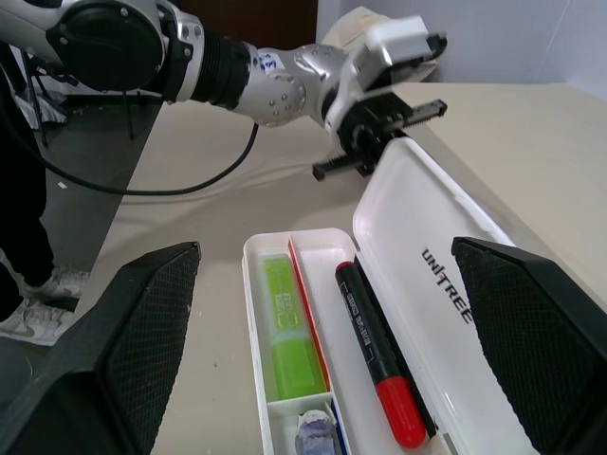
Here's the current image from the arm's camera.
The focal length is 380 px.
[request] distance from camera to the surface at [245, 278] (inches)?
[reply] 10.6 inches
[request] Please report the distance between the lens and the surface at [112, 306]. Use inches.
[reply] 2.5 inches
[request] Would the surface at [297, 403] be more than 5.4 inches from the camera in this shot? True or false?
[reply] true
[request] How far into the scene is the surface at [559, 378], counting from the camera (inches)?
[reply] 2.5 inches
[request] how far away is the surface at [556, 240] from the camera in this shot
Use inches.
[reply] 13.5 inches
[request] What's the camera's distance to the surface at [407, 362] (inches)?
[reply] 8.4 inches
